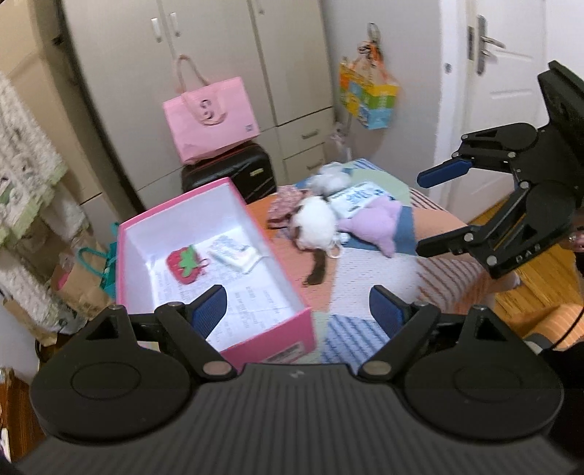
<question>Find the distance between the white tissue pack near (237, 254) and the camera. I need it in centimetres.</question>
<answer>42.9 cm</answer>
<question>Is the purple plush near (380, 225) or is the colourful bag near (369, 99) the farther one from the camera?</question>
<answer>the colourful bag</answer>
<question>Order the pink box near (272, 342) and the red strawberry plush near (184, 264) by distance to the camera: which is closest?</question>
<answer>the pink box</answer>
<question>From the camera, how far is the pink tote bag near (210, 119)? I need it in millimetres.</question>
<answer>937 mm</answer>
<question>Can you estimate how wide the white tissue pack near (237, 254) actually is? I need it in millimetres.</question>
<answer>43 mm</answer>
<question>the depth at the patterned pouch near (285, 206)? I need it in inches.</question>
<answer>18.1 in</answer>
